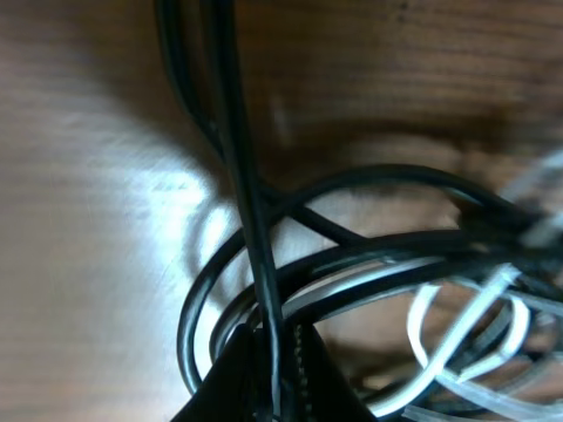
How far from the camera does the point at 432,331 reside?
0.466ft

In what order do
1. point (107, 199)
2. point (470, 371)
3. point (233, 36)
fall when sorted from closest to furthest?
point (233, 36) < point (107, 199) < point (470, 371)

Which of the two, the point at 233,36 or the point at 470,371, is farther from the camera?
the point at 470,371

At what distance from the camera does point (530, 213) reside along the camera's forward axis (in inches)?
4.23

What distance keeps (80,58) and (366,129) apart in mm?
69

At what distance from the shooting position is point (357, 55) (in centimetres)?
8.7

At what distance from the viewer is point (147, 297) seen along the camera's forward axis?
4.87 inches

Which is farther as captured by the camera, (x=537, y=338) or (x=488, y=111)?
(x=537, y=338)

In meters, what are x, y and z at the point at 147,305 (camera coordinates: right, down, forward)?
(-0.045, 0.031, 0.126)

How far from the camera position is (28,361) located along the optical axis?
136 millimetres

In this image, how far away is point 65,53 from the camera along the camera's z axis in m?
0.080

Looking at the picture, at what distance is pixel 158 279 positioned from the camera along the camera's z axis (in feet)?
0.394

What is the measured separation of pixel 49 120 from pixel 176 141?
29 mm

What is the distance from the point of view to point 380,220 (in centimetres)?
11.5

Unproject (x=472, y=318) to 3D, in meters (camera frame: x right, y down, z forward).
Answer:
(0.065, 0.037, 0.130)

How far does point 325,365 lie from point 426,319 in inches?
3.19

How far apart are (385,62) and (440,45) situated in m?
0.013

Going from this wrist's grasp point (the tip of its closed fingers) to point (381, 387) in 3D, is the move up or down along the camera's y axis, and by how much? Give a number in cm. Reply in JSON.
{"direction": "down", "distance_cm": 3.9}

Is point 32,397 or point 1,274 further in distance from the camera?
point 32,397

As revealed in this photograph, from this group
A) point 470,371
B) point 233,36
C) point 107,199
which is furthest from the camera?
point 470,371

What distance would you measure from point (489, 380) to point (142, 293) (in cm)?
13.6

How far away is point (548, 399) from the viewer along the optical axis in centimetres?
17.2

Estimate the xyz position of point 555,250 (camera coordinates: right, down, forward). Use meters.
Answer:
(0.073, 0.010, 0.101)

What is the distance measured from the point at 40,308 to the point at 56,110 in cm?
7.0

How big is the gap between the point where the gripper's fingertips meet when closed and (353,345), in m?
0.060

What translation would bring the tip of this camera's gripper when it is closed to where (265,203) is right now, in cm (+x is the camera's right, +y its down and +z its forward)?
(-0.2, -3.6, 0.1)

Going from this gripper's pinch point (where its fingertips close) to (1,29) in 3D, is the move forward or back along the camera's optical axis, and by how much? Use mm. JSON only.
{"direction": "back", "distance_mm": 19}
